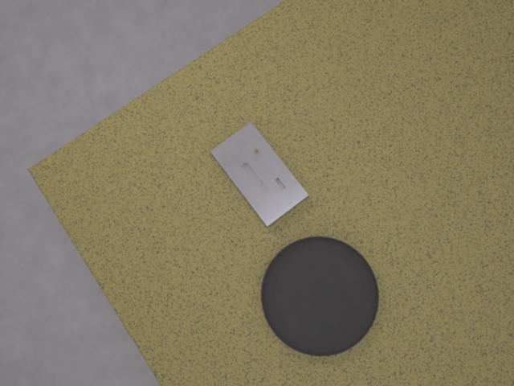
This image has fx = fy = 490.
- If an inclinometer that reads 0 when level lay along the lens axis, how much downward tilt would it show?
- 80 degrees
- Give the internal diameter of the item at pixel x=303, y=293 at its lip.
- 14.9 cm
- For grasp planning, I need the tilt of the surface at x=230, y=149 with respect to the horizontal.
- 0 degrees
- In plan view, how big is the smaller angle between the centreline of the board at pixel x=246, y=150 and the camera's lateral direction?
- 53 degrees
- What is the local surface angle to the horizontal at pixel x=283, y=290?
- 0 degrees
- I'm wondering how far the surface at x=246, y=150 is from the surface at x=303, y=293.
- 20.6 cm
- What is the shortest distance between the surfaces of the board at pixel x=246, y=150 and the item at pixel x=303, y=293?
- 3.5 cm
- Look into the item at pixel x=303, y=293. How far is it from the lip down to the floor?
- 0.8 cm
